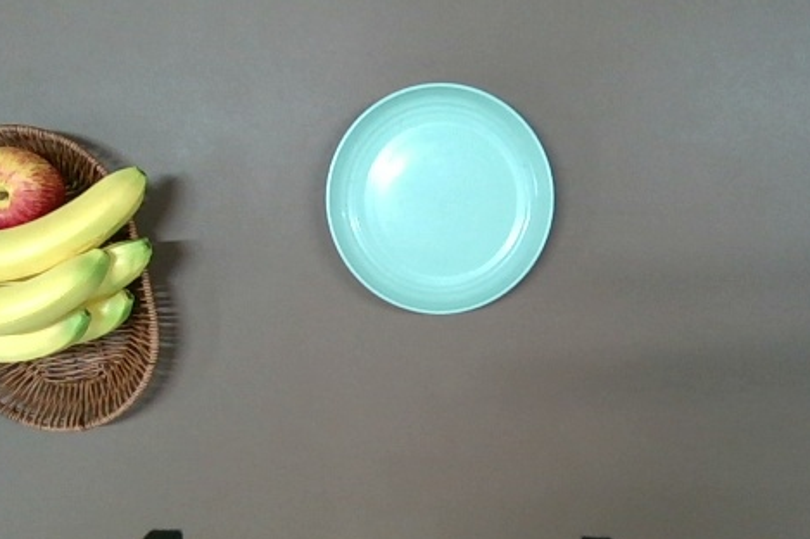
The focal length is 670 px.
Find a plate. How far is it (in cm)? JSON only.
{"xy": [441, 180], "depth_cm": 59.8}
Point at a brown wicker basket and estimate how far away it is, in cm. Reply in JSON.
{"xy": [80, 387], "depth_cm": 64.2}
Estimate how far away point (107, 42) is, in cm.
58.7
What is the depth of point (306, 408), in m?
0.652
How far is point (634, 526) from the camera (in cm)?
66.9
